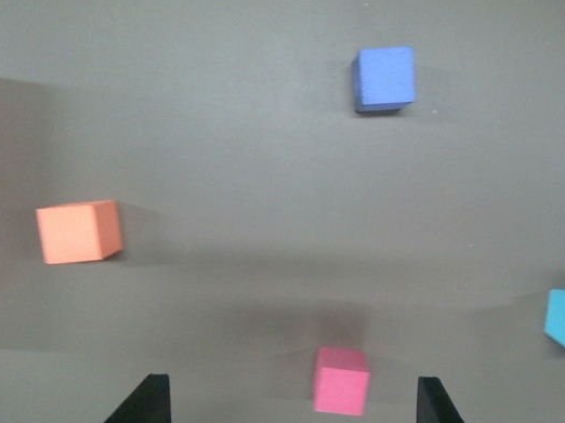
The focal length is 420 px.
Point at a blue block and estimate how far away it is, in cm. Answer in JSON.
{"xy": [381, 70], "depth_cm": 45.6}
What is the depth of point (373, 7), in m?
0.500
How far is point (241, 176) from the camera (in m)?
0.522
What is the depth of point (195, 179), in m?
0.519
